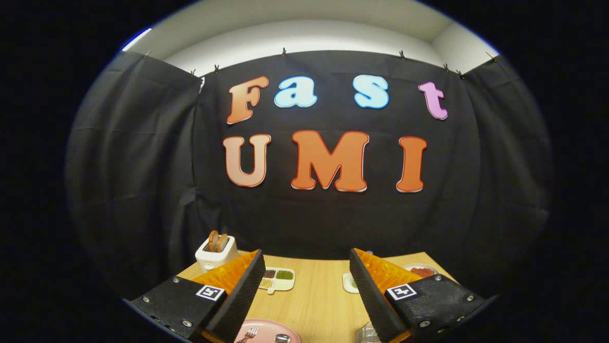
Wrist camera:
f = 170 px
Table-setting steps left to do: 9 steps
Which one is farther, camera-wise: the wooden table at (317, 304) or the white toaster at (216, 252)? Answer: the white toaster
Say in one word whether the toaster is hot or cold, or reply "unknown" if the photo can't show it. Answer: Unknown
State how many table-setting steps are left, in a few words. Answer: 9 steps left
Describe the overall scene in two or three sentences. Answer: A wide fisheye view shows a light wooden table in front of black curtains, with large colorful letters hung on them. On the table are a white toaster holding bread, small dishes of food and a pink plate. Two dark gripper fingers with orange parts and square markers reach in from the bottom.
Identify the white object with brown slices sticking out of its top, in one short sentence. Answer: It is a toaster with bread in it.
